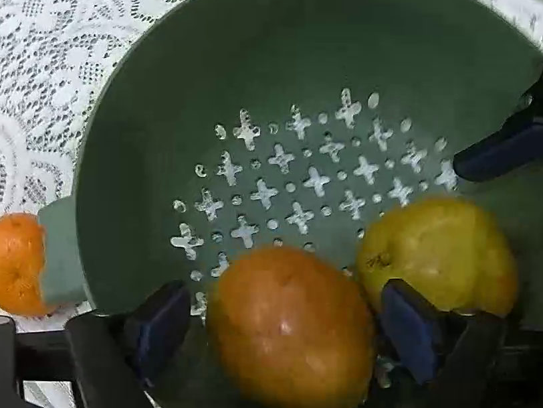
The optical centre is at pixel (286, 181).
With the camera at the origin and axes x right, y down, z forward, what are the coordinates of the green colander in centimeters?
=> (1.4, -6.2, 22.6)
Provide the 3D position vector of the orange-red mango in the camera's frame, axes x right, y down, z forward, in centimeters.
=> (0.2, 4.8, 14.7)
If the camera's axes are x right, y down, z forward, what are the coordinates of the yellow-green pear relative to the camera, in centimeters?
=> (5.8, 3.0, 18.0)
